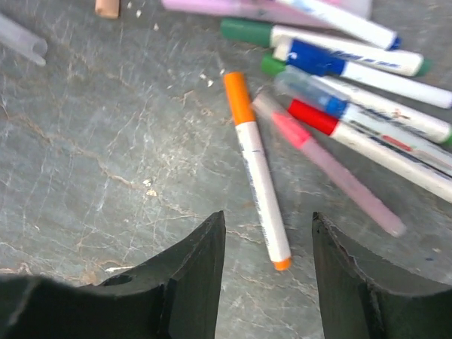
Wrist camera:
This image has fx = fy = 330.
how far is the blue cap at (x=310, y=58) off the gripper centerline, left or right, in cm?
Right 2.3 centimeters.
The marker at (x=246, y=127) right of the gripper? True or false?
False.
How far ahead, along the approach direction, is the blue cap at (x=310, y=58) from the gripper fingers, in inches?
About 3.4 inches.
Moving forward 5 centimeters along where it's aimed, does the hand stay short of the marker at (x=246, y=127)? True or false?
True.
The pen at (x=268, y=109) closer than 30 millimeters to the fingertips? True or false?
False.
